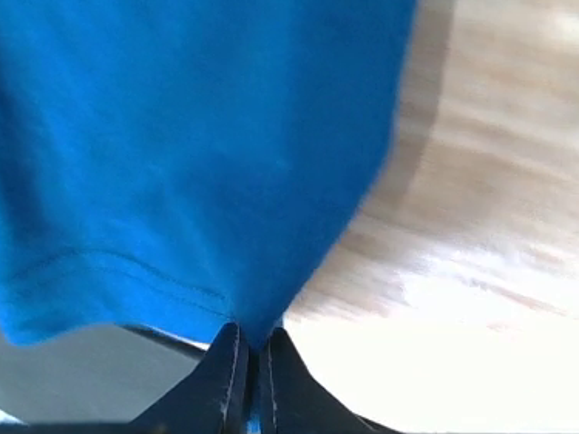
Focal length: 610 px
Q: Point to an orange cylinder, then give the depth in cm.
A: I can't answer that: there isn't an orange cylinder in the photo.
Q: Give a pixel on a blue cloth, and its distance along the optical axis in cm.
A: x=142, y=101, 13.4 cm
